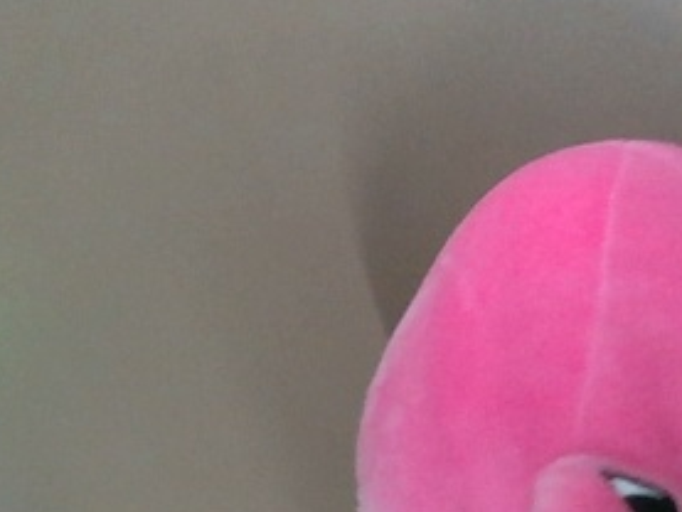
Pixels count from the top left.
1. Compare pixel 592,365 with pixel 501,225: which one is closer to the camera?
Looks like pixel 592,365.
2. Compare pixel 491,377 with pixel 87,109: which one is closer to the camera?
Looks like pixel 491,377.
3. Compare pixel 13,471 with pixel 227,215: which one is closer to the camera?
Looks like pixel 227,215.
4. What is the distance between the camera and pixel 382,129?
Somewhere near 34.9 cm.
